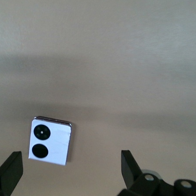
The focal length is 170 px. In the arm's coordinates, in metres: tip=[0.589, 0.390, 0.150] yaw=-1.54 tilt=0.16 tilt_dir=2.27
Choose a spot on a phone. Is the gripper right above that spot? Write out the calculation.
Phone: pixel (51, 140)
Where the gripper would land: (86, 109)
Error right in the image: about -0.062 m
Error up in the image: about -0.055 m
Image right, in the arm's axes = (cos(yaw), sin(yaw)) = (cos(-1.54), sin(-1.54)) = (0.031, -1.000)
Image up, in the arm's axes = (-sin(yaw), cos(yaw)) = (1.000, 0.031)
Move = error right * image right + error up * image up = -0.062 * (0.031, -1.000) + (-0.055) * (1.000, 0.031) = (-0.057, 0.060) m
Target = tip + move = (0.589, 0.390) + (-0.057, 0.060) = (0.532, 0.450) m
Distance to move = sqrt((-0.057)^2 + 0.060^2) = 0.083 m
Lined up (within 0.02 m)? 0.083 >= 0.02, so no
